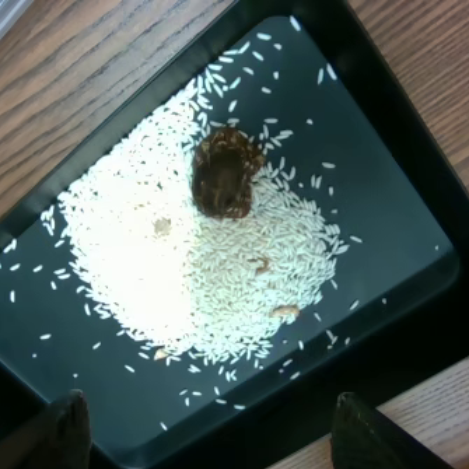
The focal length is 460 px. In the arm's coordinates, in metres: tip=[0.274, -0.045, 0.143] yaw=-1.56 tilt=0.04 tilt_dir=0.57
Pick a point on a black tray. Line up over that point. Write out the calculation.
Black tray: pixel (431, 266)
Where the gripper would land: (216, 219)
Offset right in the picture ~ 0.113 m
Offset up in the picture ~ -0.030 m
Picture right, in the arm's axes = (cos(yaw), sin(yaw)) = (cos(-1.56), sin(-1.56)) = (0.011, -1.000)
Picture up, in the arm's axes = (-sin(yaw), cos(yaw)) = (1.000, 0.011)
Move = offset right * picture right + offset up * picture up = 0.113 * (0.011, -1.000) + (-0.030) * (1.000, 0.011) = (-0.029, -0.113) m
Goal = tip + move = (0.274, -0.045) + (-0.029, -0.113) = (0.245, -0.158) m
Length of the move = sqrt((-0.029)**2 + (-0.113)**2) = 0.117 m
Lined up before the move (within 0.02 m)? 0.117 >= 0.02, so no
